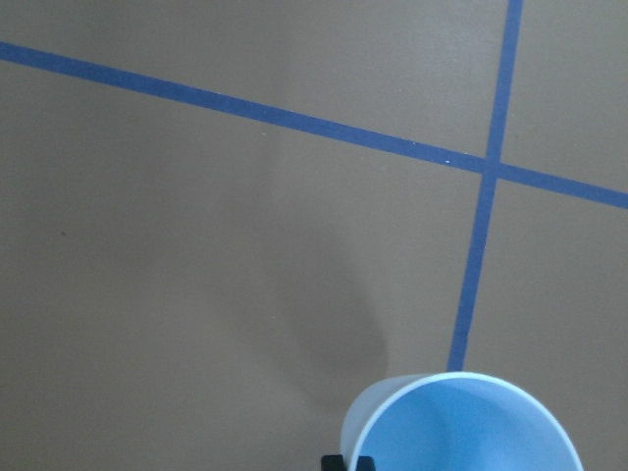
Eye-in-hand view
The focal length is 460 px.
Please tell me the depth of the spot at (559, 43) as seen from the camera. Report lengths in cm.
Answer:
About 29.3cm.
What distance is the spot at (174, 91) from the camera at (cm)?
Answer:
25.9cm or so.
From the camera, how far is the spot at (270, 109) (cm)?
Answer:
About 26.5cm.
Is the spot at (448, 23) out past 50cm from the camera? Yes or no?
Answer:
no
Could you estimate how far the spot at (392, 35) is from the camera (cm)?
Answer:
Estimated at 27.8cm.
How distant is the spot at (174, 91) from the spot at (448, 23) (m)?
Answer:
Roughly 0.173m in a straight line.
